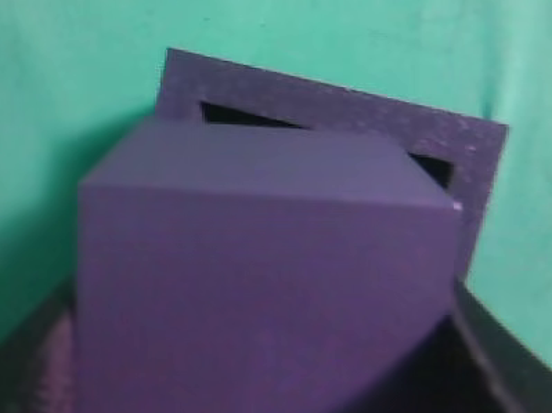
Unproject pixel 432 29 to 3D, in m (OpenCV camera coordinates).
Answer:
(0.052, -0.059, 0.224)

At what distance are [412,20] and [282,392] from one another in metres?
0.151

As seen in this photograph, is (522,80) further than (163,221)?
Yes

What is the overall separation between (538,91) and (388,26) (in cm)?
5.3

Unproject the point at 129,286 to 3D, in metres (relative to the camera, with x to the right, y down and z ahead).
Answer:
(-0.023, 0.012, 0.108)

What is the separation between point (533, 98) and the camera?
0.221 m

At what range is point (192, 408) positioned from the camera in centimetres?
11.2

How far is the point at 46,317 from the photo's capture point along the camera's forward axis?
0.101m

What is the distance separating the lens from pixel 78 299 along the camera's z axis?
10.4 centimetres

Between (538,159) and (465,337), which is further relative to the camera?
(538,159)

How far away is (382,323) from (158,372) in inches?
1.42

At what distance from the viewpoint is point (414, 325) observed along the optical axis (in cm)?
10.9

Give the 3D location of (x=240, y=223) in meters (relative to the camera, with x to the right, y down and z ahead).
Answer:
(-0.006, 0.003, 0.107)

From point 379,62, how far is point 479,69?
1.27 inches

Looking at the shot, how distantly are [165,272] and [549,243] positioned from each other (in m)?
0.159

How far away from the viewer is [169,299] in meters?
0.109

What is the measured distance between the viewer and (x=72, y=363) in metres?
0.104

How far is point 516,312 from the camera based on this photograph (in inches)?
9.08

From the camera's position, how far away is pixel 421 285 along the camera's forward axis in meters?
0.109
